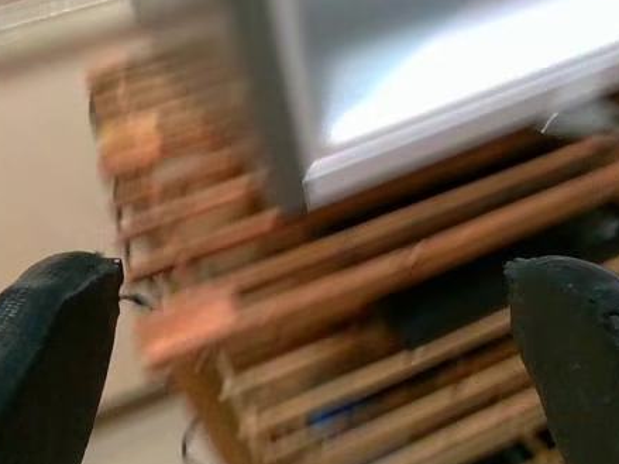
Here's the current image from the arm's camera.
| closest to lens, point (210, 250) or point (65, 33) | point (210, 250) |
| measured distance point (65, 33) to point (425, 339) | 51.9 cm |
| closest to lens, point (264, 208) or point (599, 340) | point (599, 340) |
